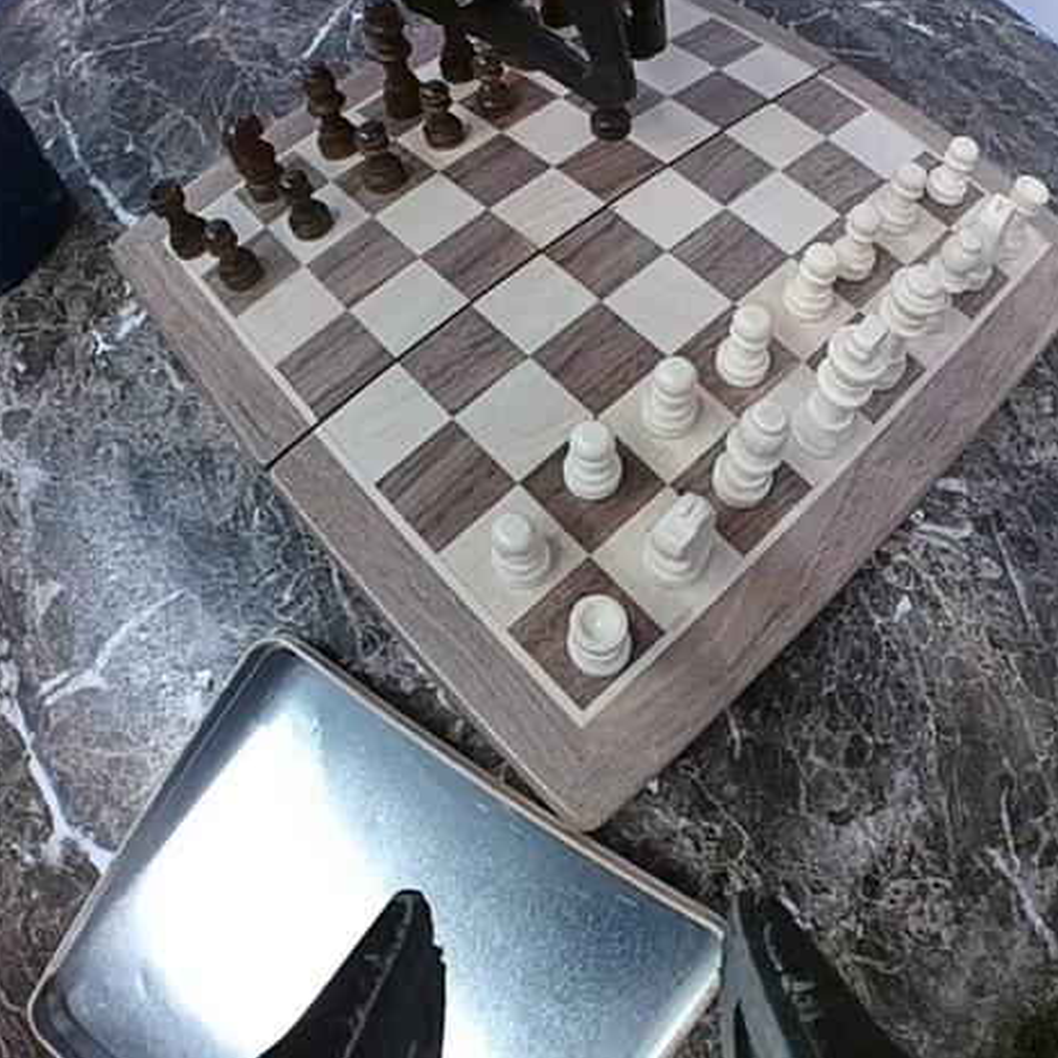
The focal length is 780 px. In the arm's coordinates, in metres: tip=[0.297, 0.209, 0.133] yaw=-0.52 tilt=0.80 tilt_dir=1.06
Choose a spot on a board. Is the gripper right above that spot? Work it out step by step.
Board: at (411, 363)
Spot straight below the gripper: (587, 866)
Gap right in the picture ≈ -0.054 m
Gap up in the picture ≈ 0.149 m
Picture right, in the arm's axes = (cos(yaw), sin(yaw)) = (cos(-0.52), sin(-0.52)) = (0.868, -0.497)
Picture up, in the arm's axes = (-sin(yaw), cos(yaw)) = (0.497, 0.868)
Move = gap right * picture right + gap up * picture up = -0.054 * (0.868, -0.497) + 0.149 * (0.497, 0.868) = (0.027, 0.156) m
Target = tip + move = (0.297, 0.209) + (0.027, 0.156) = (0.324, 0.365) m
Length of the move = sqrt(0.027^2 + 0.156^2) = 0.158 m
Lined up (within 0.02 m)? 0.158 >= 0.02, so no
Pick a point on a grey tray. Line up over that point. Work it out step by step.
Grey tray: at (306, 805)
Spot straight below the gripper: (587, 866)
Gap right in the picture ≈ -0.084 m
Gap up in the picture ≈ 0.015 m
Picture right, in the arm's axes = (cos(yaw), sin(yaw)) = (cos(-0.52), sin(-0.52)) = (0.868, -0.497)
Picture up, in the arm's axes = (-sin(yaw), cos(yaw)) = (0.497, 0.868)
Move = gap right * picture right + gap up * picture up = -0.084 * (0.868, -0.497) + 0.015 * (0.497, 0.868) = (-0.065, 0.055) m
Target = tip + move = (0.297, 0.209) + (-0.065, 0.055) = (0.232, 0.264) m
Length of the move = sqrt((-0.065)^2 + 0.055^2) = 0.085 m
Lined up to begin with (within 0.02 m)? 0.085 >= 0.02, so no
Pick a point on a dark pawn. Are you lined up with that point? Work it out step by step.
Dark pawn: at (171, 205)
Spot straight below the gripper: (587, 866)
Gap right in the picture ≈ -0.146 m
Gap up in the picture ≈ 0.208 m
Picture right, in the arm's axes = (cos(yaw), sin(yaw)) = (cos(-0.52), sin(-0.52)) = (0.868, -0.497)
Picture up, in the arm's axes = (-sin(yaw), cos(yaw)) = (0.497, 0.868)
Move = gap right * picture right + gap up * picture up = -0.146 * (0.868, -0.497) + 0.208 * (0.497, 0.868) = (-0.023, 0.253) m
Target = tip + move = (0.297, 0.209) + (-0.023, 0.253) = (0.274, 0.462) m
Length of the move = sqrt((-0.023)^2 + 0.253^2) = 0.254 m
Lined up (within 0.02 m)? 0.254 >= 0.02, so no
